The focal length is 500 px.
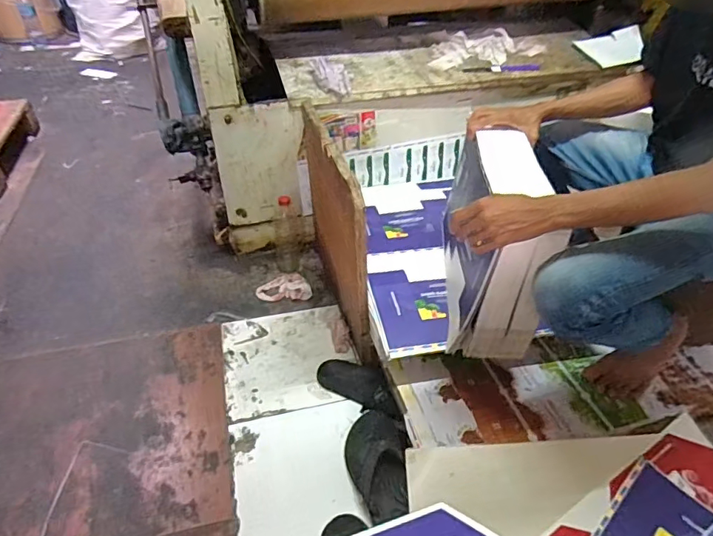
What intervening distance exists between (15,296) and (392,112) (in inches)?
43.06

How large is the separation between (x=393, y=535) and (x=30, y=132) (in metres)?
2.177

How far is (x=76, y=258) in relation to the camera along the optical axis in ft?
4.742

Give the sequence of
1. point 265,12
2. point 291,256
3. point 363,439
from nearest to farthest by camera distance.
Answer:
point 363,439, point 265,12, point 291,256

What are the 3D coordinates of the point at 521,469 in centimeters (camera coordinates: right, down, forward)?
(27.5, 33.5, 84.0)

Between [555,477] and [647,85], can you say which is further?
[647,85]

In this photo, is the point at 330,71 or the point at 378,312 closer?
the point at 378,312

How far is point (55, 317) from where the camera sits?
1273 mm

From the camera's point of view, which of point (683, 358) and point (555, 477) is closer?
point (555, 477)

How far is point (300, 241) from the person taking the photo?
4.814 ft

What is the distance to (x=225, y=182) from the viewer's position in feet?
4.359

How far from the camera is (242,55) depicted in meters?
1.281

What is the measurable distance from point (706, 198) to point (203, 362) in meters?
0.996

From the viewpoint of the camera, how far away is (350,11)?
1.325 m

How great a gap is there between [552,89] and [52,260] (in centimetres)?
149.0

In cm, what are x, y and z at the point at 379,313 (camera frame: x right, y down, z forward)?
(4.5, 9.1, 100.5)

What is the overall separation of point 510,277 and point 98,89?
246.1cm

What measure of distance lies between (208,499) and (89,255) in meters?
0.876

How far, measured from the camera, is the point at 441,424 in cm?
90.2

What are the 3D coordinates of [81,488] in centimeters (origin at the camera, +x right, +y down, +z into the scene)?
(-49.4, 39.7, 90.5)

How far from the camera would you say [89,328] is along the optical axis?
124.8 cm

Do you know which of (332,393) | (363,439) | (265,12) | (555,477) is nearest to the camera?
(555,477)

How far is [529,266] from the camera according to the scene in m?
0.804
